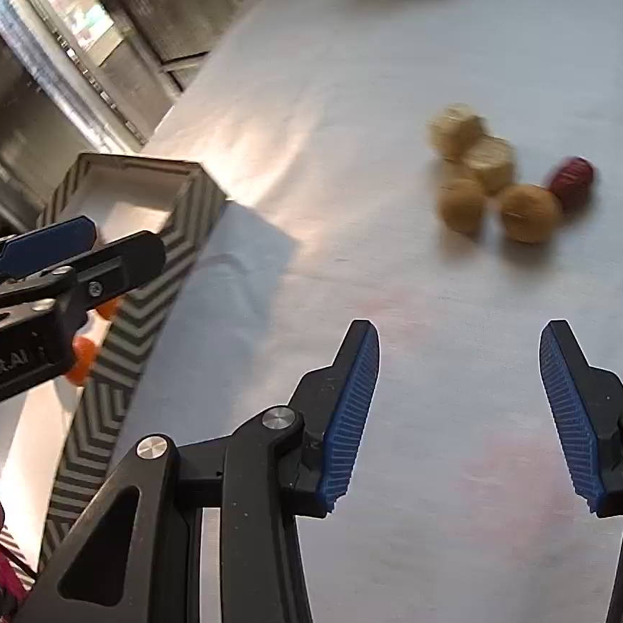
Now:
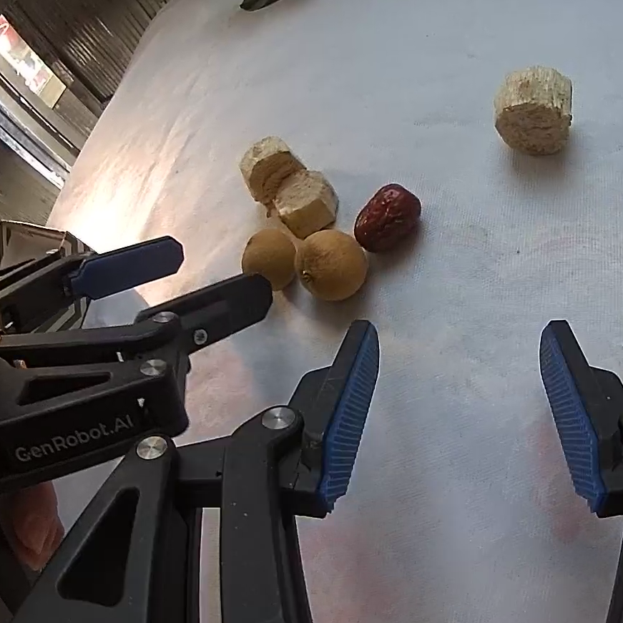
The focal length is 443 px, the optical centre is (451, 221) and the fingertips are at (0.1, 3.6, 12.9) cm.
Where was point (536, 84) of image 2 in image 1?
out of view
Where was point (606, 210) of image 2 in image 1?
out of view
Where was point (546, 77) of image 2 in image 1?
out of view
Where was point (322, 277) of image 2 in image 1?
[535, 219]
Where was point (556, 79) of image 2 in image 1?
out of view
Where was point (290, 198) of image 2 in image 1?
[482, 156]
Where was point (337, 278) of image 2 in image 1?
[544, 221]
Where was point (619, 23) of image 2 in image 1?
out of view
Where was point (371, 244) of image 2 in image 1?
[561, 201]
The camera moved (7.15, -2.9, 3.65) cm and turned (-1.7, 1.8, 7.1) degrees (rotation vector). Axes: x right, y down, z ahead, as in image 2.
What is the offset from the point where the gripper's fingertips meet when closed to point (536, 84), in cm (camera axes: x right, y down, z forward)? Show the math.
Same point in image 1: out of view, so can't triangulate
Depth by eye ≈ 15.6 cm
Right of the camera ≈ 3.1 cm
Down from the camera ≈ -5.1 cm
From the fingertips = (right, down, depth) - fingertips = (3.1, -5.1, 15.6) - (0.1, 3.6, 12.9) = (3.0, -8.7, 2.7) cm
Between the fingers? no
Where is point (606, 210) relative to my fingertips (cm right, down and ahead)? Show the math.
Same point in image 1: out of view, so can't triangulate
Depth by eye ≈ 15.5 cm
Right of the camera ≈ 5.7 cm
Down from the camera ≈ -0.4 cm
From the fingertips = (right, down, depth) - fingertips = (5.7, -0.4, 15.5) - (0.1, 3.6, 12.9) = (5.6, -4.0, 2.6) cm
Between the fingers? no
